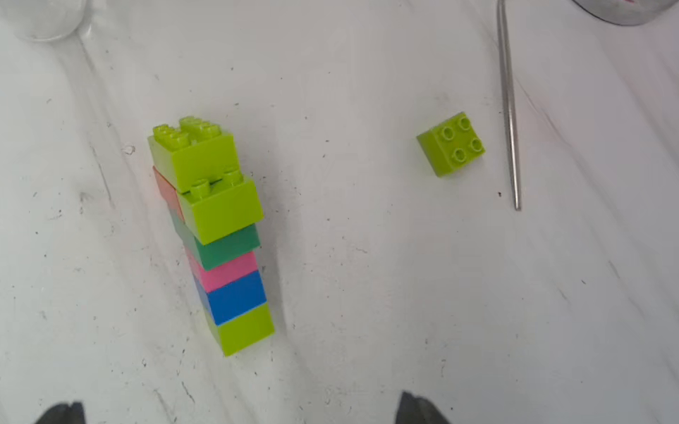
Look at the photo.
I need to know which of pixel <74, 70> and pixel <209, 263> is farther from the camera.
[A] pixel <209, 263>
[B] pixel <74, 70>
[B] pixel <74, 70>
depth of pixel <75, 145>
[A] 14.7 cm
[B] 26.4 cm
[B] 26.4 cm
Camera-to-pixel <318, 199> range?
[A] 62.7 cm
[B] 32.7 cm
[B] 32.7 cm
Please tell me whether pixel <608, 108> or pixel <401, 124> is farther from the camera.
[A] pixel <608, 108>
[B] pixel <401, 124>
[A] pixel <608, 108>
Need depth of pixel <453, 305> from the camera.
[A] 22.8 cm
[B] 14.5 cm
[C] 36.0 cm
[C] 36.0 cm
